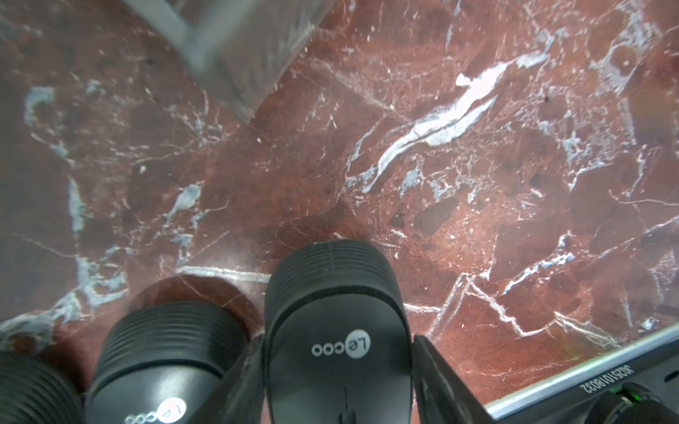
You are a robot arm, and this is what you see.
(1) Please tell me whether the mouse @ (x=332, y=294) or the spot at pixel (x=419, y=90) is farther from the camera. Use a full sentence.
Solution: Comparing how far the mouse @ (x=332, y=294) and the spot at pixel (x=419, y=90) are from the camera, the farther is the spot at pixel (x=419, y=90).
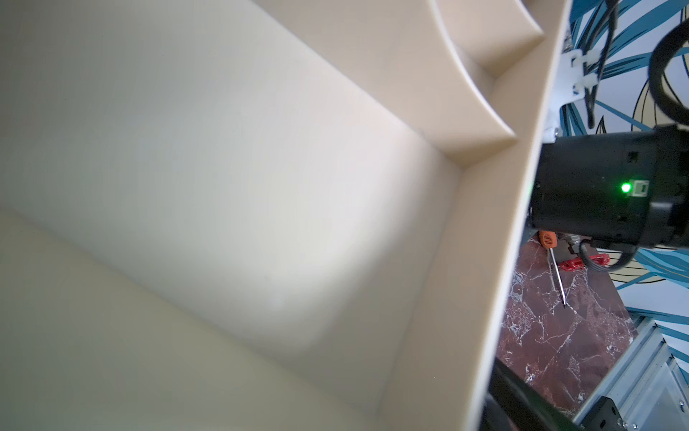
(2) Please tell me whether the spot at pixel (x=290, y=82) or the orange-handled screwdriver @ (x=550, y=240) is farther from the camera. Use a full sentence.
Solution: Comparing how far the spot at pixel (x=290, y=82) and the orange-handled screwdriver @ (x=550, y=240) are from the camera, the farther is the orange-handled screwdriver @ (x=550, y=240).
